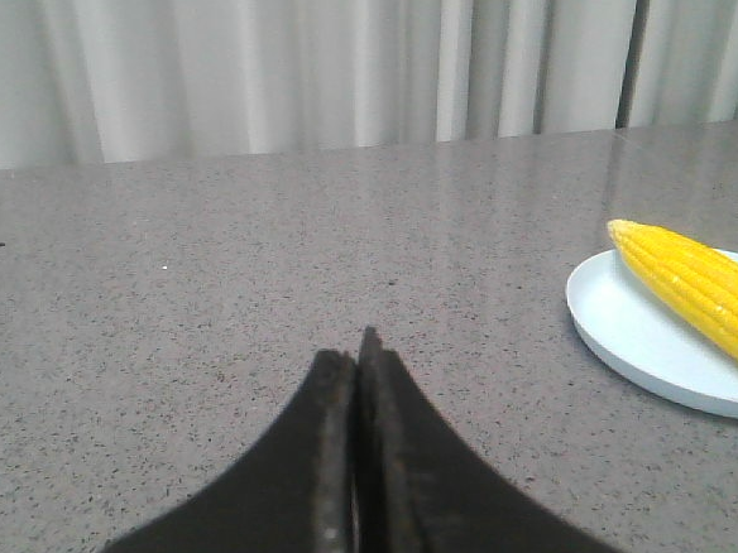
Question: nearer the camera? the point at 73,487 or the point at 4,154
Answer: point at 73,487

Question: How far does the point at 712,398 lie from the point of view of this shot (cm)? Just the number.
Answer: 33.7

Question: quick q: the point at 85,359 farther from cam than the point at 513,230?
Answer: No

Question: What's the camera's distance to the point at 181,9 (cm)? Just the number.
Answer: 68.6

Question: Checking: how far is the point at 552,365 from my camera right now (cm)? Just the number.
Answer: 39.4

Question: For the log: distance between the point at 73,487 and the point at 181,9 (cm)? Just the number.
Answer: 55.3

